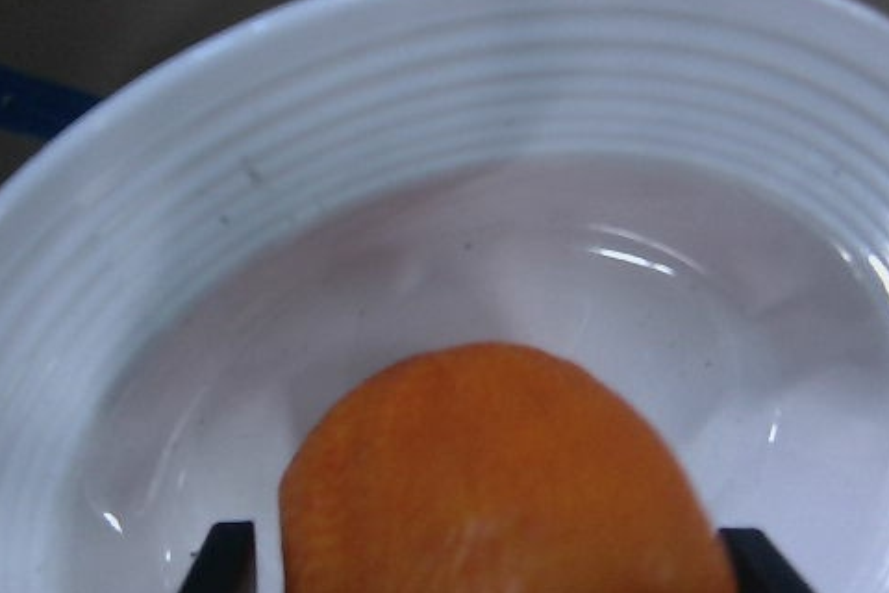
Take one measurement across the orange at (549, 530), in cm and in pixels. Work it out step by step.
Physical size ≈ 7.4 cm
Edges: (282, 530), (712, 530)
Size in the image = 712 − 282 = 430 px
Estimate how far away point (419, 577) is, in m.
0.131
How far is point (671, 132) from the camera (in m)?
0.158
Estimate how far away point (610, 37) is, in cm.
14.6
